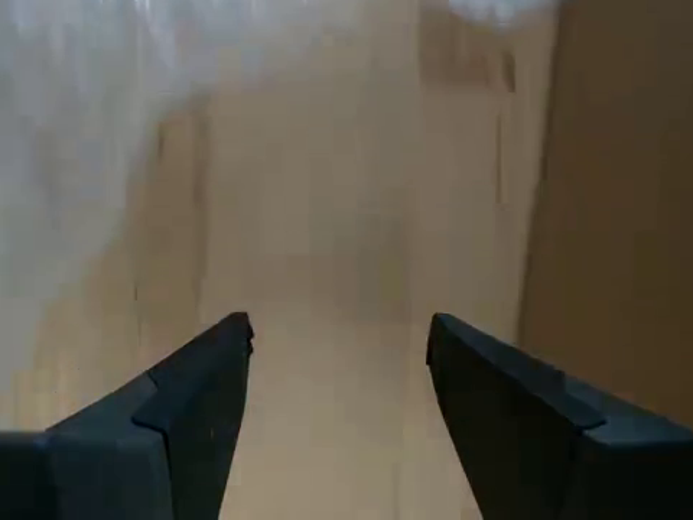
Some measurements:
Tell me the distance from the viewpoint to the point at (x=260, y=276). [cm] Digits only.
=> 18.0
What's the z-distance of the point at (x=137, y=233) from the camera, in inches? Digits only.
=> 6.5
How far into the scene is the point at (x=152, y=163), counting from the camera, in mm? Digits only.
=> 163
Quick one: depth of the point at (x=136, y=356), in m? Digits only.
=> 0.173
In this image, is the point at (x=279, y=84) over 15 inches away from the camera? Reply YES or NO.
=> NO
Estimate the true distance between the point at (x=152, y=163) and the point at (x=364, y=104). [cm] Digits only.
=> 8.2
